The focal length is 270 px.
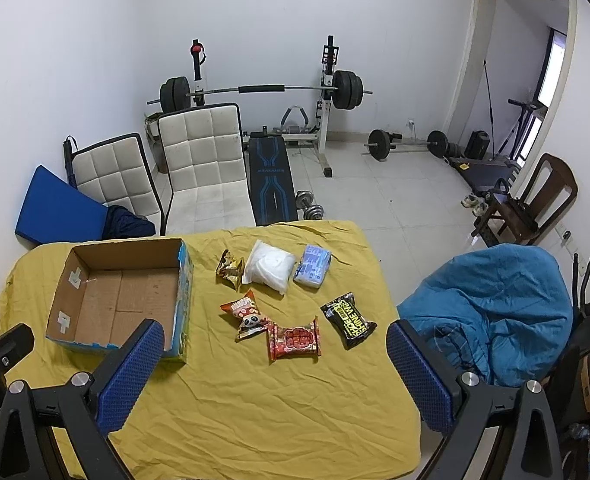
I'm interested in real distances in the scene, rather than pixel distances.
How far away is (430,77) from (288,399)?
280.3cm

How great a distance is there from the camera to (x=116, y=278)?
67.4 cm

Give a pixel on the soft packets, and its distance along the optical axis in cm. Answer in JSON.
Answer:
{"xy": [313, 267], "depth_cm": 75.3}

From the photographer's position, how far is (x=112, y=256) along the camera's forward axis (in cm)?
66.0

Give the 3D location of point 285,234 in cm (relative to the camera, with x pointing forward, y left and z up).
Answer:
(86.2, 3.0, 1.7)

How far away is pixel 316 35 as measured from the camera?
1668 millimetres

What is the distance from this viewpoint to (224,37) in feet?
5.16

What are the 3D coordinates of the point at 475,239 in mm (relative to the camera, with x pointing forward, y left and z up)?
(1855, -1509, 6)

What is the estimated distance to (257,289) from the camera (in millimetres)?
729

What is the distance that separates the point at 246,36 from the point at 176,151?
119.9 cm

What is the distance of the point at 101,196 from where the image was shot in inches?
43.06

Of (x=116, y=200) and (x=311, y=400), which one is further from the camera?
(x=116, y=200)

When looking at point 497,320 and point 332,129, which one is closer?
point 497,320

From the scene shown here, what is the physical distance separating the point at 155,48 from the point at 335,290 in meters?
2.17

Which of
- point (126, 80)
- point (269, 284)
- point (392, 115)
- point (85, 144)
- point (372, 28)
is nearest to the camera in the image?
point (269, 284)

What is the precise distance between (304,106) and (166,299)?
6.854ft

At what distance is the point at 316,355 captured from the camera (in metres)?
0.62

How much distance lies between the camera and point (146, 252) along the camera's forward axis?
2.226 ft
